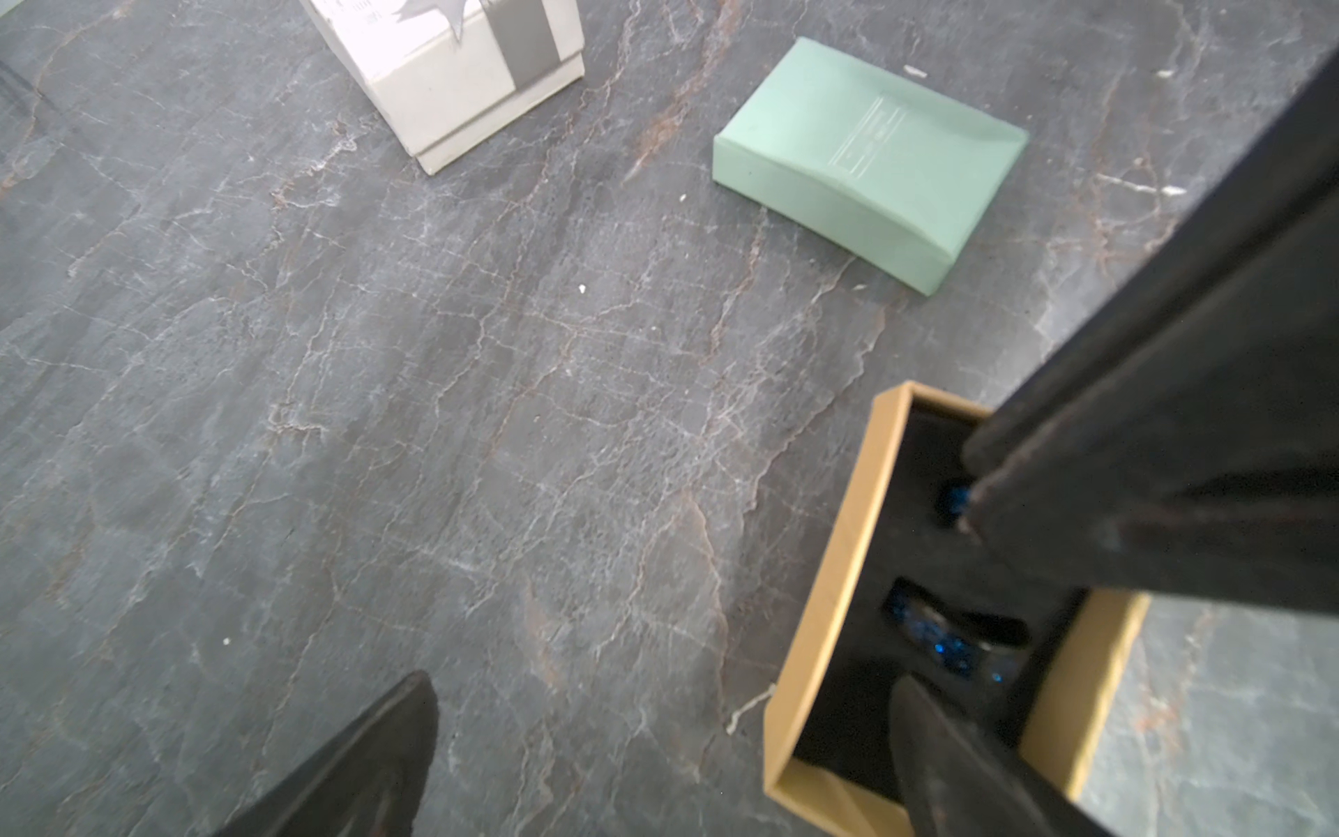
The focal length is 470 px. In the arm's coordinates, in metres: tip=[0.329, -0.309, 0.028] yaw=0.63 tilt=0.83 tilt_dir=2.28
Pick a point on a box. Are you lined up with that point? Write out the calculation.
Box: at (448, 82)
Where the gripper would land if lowered straight down: (673, 672)
Gap right in the image ≈ -0.073 m
Gap up in the image ≈ 0.168 m
Image right, in the arm's axes = (cos(yaw), sin(yaw)) = (cos(0.63), sin(0.63)) = (0.808, 0.589)
Image up, in the arm's axes = (-sin(yaw), cos(yaw)) = (-0.589, 0.808)
Move = gap right × image right + gap up × image up = -0.073 × (0.808, 0.589) + 0.168 × (-0.589, 0.808) = (-0.158, 0.093) m
Target = tip + move = (0.329, -0.309) + (-0.158, 0.093) = (0.171, -0.216) m
Distance to move = √((-0.158)² + 0.093²) = 0.183 m
Lined up (within 0.02 m)? 0.183 ≥ 0.02, so no
